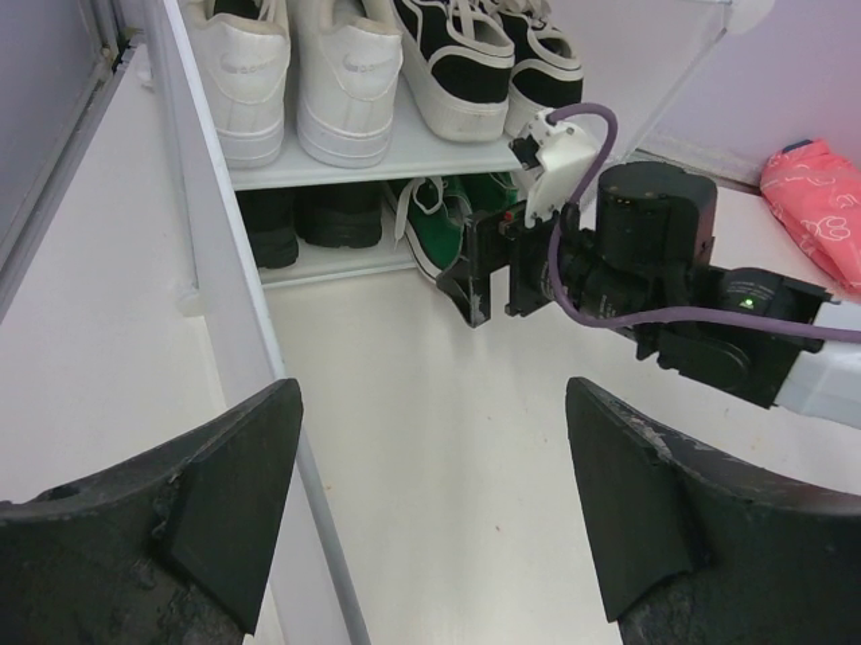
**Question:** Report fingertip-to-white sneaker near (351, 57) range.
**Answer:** 11.0 inches

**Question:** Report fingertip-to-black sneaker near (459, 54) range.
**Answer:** 14.6 inches

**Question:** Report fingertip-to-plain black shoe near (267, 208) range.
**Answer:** 14.2 inches

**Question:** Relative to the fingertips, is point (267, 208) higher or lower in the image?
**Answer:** higher

